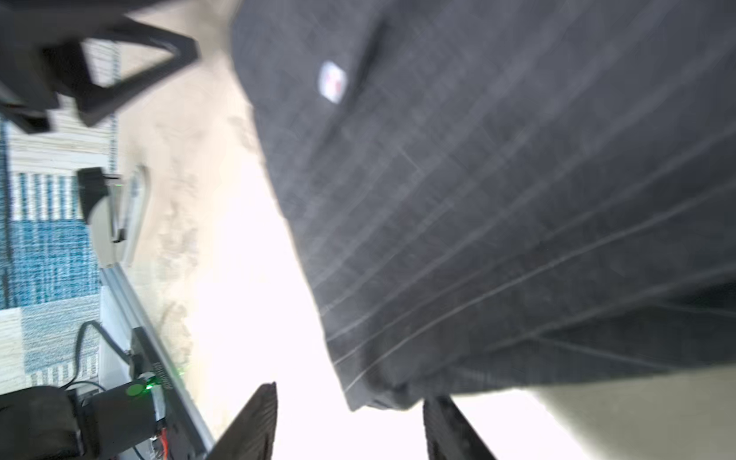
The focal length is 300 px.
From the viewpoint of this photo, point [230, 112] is 0.21 metres away.
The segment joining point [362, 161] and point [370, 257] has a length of 0.04 metres.
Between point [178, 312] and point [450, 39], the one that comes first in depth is point [450, 39].
